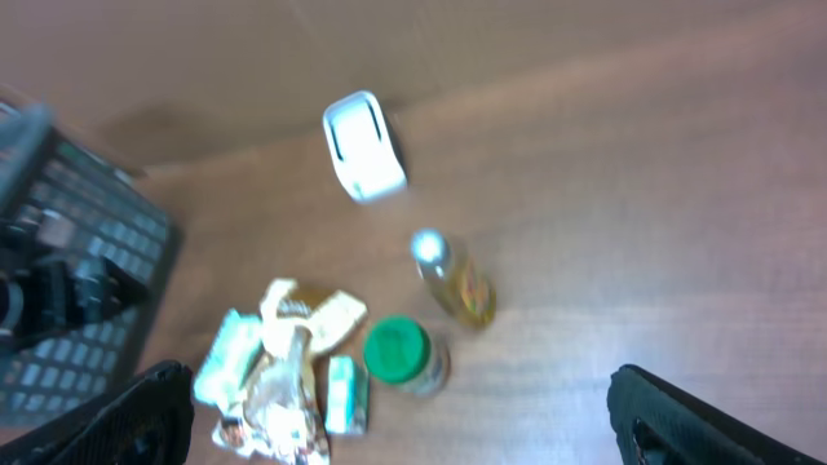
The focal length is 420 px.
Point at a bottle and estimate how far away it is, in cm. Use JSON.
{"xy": [460, 288], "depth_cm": 39.1}
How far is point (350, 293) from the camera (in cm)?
56.4
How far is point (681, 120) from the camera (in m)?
0.490
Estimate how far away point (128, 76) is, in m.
0.708
